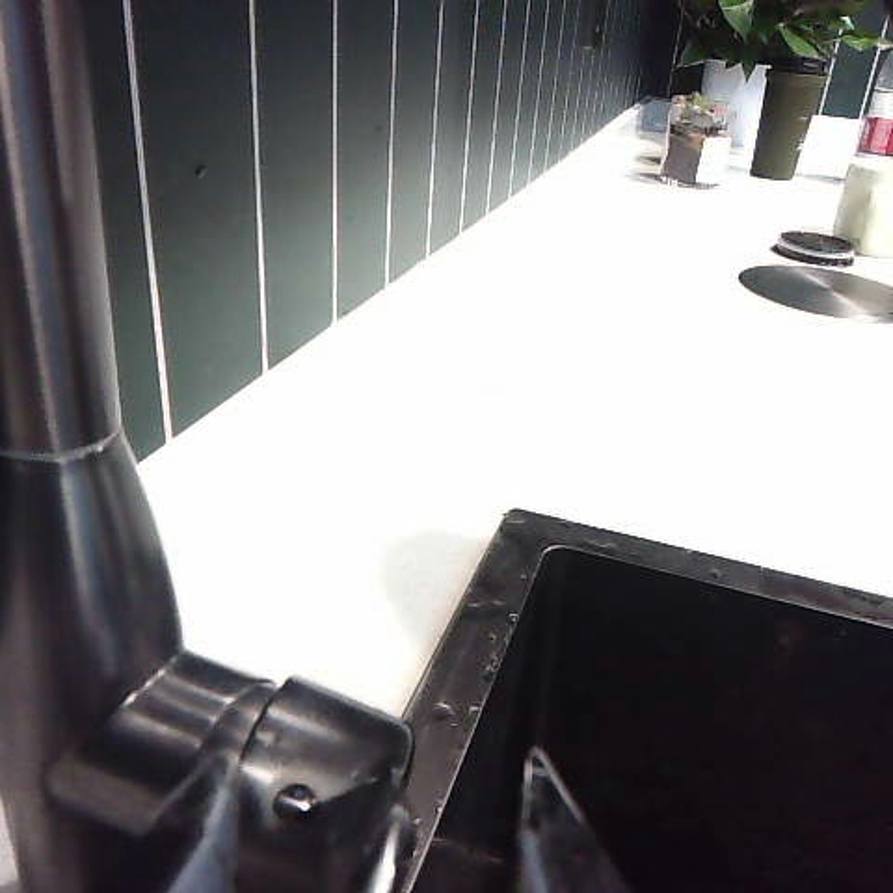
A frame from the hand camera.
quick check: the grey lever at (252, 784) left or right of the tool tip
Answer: Confirmed: left.
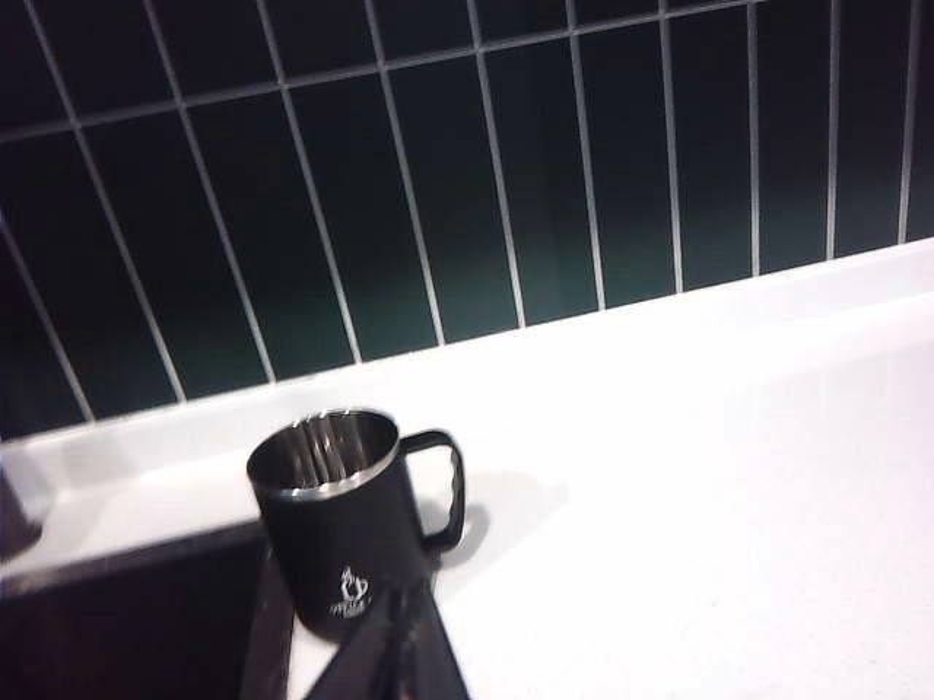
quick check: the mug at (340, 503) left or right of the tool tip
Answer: Confirmed: left.
